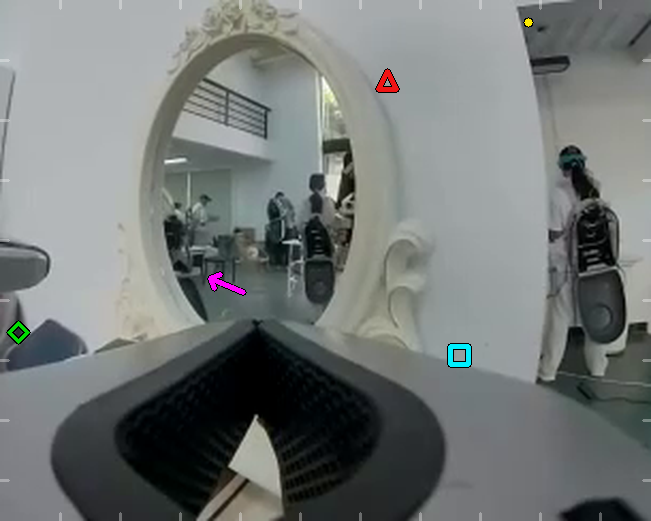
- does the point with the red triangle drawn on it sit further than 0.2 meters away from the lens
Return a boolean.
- True
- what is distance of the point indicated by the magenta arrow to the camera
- Around 0.618 meters
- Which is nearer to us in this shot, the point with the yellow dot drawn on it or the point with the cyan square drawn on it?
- The point with the cyan square drawn on it
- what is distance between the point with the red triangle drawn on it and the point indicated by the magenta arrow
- Around 0.480 meters
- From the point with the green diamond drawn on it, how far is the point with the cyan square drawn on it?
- Around 1.513 meters
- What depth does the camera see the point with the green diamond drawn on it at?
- Around 1.000 meters
